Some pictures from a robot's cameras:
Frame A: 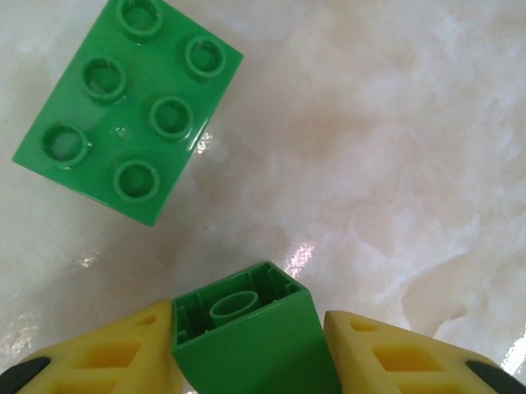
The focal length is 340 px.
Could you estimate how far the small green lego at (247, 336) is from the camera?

About 7.3 cm.

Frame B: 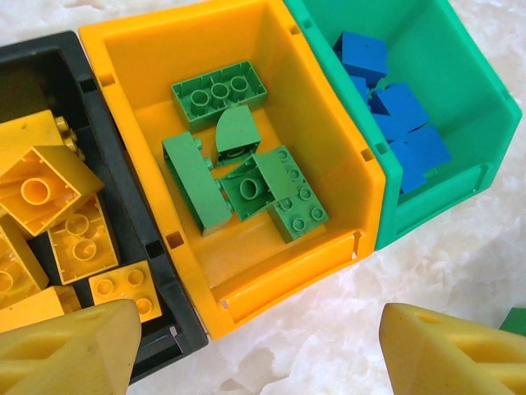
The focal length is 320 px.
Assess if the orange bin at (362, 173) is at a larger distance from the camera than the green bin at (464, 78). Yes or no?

no

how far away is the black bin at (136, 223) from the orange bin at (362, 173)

Around 12.3 cm.

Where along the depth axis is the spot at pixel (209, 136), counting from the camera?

Somewhere near 24.6 cm.

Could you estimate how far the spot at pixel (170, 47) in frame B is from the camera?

Maybe 19.5 cm.

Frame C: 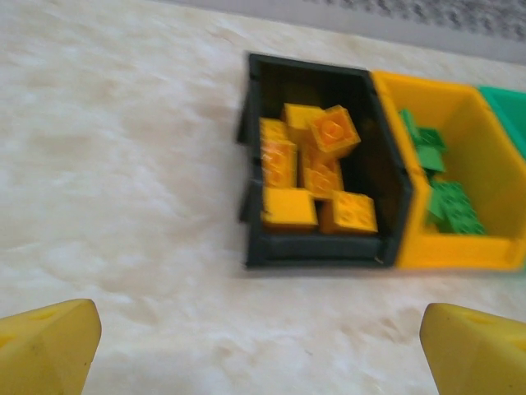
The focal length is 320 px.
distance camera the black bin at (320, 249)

Roughly 24.0 cm from the viewpoint.

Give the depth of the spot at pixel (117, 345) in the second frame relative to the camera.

Its depth is about 8.1 cm.

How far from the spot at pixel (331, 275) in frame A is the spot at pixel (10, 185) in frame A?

Looks like 9.7 cm.

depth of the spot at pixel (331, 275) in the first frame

I'd say 11.4 cm.

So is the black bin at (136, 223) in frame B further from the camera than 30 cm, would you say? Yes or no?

no

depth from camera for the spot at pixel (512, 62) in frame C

Estimated at 55.1 cm.

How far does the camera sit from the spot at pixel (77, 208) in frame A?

Looks like 8.8 cm.

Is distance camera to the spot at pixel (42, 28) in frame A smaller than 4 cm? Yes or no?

no

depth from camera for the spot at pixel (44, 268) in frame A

8.6 cm, roughly.

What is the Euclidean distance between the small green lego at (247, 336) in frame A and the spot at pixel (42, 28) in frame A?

Roughly 9.2 cm in a straight line.

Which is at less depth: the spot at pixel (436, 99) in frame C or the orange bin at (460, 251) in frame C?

The orange bin at (460, 251) in frame C, it seems.

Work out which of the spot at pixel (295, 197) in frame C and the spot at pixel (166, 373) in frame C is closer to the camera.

The spot at pixel (166, 373) in frame C is closest.

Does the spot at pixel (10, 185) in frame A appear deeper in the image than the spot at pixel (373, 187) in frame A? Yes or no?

no

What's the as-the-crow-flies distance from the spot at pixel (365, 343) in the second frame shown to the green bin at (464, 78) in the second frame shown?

The distance is about 20.5 cm.

